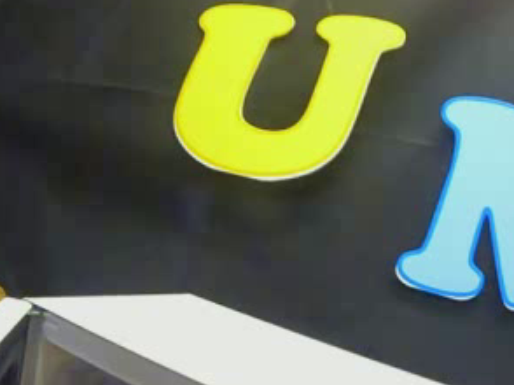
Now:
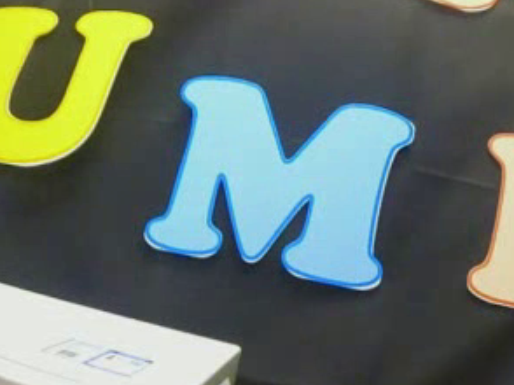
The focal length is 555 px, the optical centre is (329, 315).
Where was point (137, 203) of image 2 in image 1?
[389, 233]
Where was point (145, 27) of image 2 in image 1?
[397, 36]
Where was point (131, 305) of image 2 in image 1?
[378, 347]
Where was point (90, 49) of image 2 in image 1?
[335, 57]
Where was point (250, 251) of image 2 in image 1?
out of view
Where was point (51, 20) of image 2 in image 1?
[287, 21]
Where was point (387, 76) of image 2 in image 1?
out of view
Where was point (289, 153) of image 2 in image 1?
out of view
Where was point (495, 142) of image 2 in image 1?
out of view
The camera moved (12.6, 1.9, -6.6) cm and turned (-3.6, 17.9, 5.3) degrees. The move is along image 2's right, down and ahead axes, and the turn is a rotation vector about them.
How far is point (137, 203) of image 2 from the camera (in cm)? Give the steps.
Same point in image 1: (389, 233)
Lens distortion: too large to triangulate
Estimated depth ~ 76.5 cm
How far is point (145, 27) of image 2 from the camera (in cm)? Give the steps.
Same point in image 1: (397, 36)
Lens distortion: too large to triangulate
Estimated depth ~ 74.3 cm
